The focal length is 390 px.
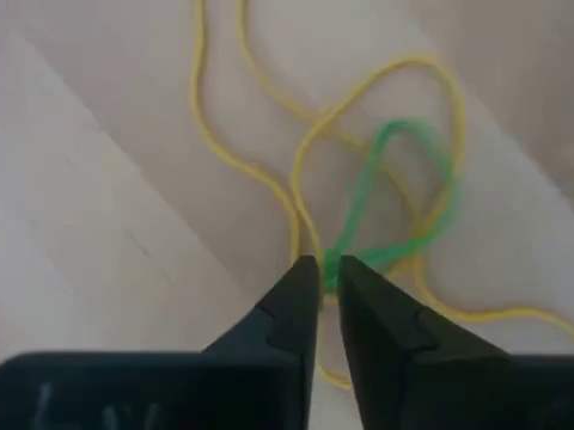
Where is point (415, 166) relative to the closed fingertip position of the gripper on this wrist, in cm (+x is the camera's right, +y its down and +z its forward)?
(2.6, -3.3, 0.6)

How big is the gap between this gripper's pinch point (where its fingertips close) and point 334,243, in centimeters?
1.6

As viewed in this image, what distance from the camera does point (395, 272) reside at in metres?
0.119

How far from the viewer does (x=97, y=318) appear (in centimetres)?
13.6

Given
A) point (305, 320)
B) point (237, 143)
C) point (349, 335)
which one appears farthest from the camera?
point (237, 143)

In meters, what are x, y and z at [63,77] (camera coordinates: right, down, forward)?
(-0.072, -0.045, 0.126)

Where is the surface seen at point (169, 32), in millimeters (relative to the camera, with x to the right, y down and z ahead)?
(-36, -56, 120)

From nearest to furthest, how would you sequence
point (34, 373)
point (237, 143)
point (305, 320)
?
1. point (34, 373)
2. point (305, 320)
3. point (237, 143)

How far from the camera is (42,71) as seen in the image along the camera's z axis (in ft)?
0.417

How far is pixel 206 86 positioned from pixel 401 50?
59 millimetres

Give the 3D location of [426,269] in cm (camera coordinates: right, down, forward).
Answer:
(4.2, 1.7, 11.8)

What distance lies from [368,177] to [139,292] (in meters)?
0.085

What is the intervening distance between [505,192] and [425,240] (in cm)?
2.6

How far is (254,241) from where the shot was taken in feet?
0.409

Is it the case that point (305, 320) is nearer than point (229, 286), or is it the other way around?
point (305, 320)

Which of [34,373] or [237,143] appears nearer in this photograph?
[34,373]

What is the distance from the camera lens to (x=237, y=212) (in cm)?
12.4

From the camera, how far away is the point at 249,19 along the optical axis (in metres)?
0.116

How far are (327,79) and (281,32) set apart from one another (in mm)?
19

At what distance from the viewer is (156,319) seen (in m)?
0.133

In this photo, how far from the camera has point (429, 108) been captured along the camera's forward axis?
11.2 cm

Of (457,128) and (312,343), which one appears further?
(457,128)

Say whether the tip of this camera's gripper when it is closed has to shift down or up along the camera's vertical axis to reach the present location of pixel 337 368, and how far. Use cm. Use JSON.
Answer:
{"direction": "down", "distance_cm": 3.1}

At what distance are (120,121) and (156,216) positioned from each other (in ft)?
0.107

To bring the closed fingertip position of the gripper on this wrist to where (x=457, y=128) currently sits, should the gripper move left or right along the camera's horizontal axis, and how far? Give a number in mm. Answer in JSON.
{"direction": "right", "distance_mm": 37}

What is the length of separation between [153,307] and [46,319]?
1.65 inches

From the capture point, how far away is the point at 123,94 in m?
0.124
